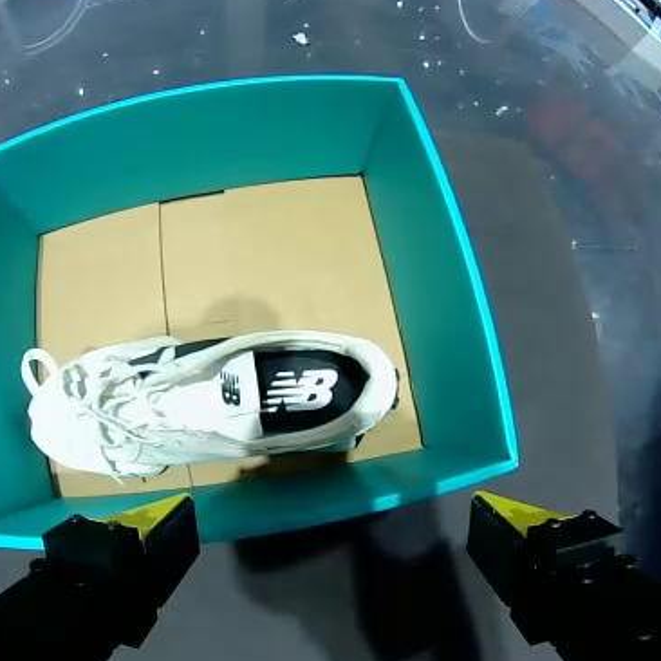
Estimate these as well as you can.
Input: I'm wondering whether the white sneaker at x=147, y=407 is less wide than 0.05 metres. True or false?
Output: False
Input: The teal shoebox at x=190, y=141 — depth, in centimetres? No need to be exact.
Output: 26 centimetres
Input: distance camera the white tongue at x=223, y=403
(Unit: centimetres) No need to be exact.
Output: 22 centimetres
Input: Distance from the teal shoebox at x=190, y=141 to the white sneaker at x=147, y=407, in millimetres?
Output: 216 millimetres
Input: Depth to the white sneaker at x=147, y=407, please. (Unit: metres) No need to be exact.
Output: 0.23 metres
